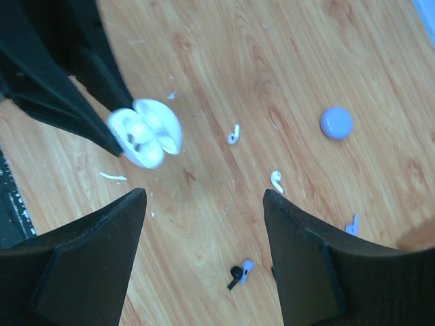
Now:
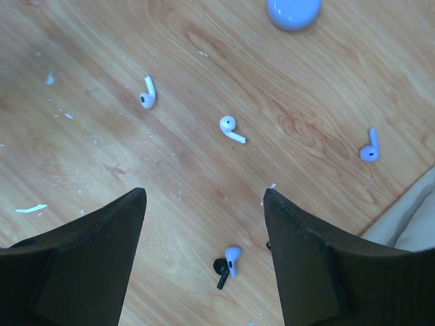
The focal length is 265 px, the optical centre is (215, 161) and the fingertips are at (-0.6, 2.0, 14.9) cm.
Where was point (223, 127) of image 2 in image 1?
[273, 177]
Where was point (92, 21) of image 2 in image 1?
[216, 75]
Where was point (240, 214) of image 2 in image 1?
[260, 239]
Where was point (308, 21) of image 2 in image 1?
[340, 137]
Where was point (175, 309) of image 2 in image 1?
[188, 296]
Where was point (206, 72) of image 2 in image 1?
[273, 138]
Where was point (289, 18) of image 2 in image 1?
[331, 130]
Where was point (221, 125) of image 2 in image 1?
[272, 175]
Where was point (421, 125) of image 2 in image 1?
[382, 224]
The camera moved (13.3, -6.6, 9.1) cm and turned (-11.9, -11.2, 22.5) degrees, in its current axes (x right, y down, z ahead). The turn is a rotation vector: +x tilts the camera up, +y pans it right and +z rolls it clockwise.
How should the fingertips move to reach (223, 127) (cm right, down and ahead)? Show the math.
Same point in image 1: (273, 177)
Lens distortion: small
With the camera's turn undone = (273, 177) rotated by (11.9, 11.2, -22.5) degrees = (322, 86)
Shift in x = 322 − 223 = 99 px
Pixels from centre = 322 − 215 = 107 px
Depth = (focal length × move right − pixels from centre × move ahead) ÷ shift = (265 × 13.3 − 107 × 9.1) ÷ 99 = (3524.5 − 973.7) ÷ 99 = 2550.8 ÷ 99 = 25.8 cm
Right of the camera = (x − centre x) × depth ÷ focal length = (223 − 215) × 25.8 ÷ 265 = 0.8 cm
Down from the camera = (y − centre y) × depth ÷ focal length = (127 − 161) × 25.8 ÷ 265 = -3.3 cm
Offset = (right, down, depth) − fingertips = (0.8, -3.3, 25.8) − (-0.6, 2.0, 14.9) = (1.4, -5.3, 10.9) cm
Is that point where the fingertips would close? no
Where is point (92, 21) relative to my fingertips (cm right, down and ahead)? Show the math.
Same point in image 1: (216, 75)
Lens distortion: small
With the camera's turn undone = (216, 75) rotated by (11.9, 11.2, -22.5) degrees = (222, 6)
Shift in x = 222 − 92 = 130 px
Pixels from centre = 222 − 215 = 7 px
Depth = (focal length × move right − pixels from centre × move ahead) ÷ shift = (265 × 13.3 − 7 × 9.1) ÷ 130 = (3524.5 − 63.7) ÷ 130 = 3460.8 ÷ 130 = 26.6 cm
Right of the camera ≈ -12.5 cm
Down from the camera ≈ -14.2 cm
Offset = (right, down, depth) − fingertips = (-12.5, -14.2, 26.6) − (-0.6, 2.0, 14.9) = (-11.9, -16.2, 11.7) cm
Is that point where the fingertips would close? no
